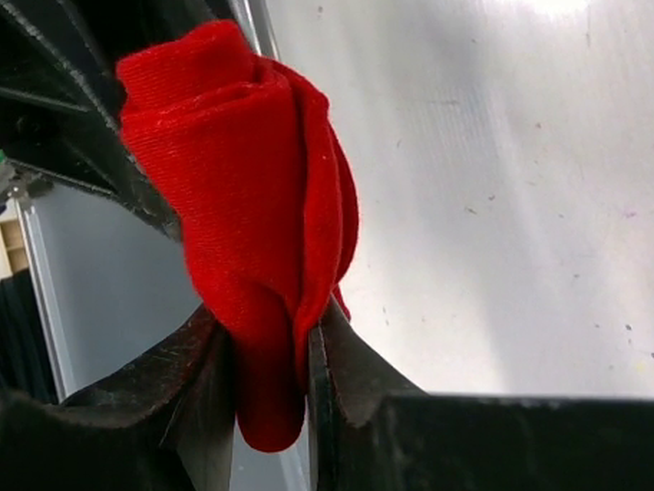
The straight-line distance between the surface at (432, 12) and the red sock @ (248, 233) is 24.0 centimetres.
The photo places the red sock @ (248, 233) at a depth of 10.9 centimetres.
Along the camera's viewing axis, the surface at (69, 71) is 11.5 centimetres out.
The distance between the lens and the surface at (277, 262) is 11.2 centimetres.
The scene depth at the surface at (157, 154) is 10.1 centimetres.
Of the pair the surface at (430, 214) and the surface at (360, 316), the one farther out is the surface at (360, 316).
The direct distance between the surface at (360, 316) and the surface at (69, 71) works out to 28.3 centimetres.
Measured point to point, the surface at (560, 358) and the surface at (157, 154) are 24.8 centimetres apart.
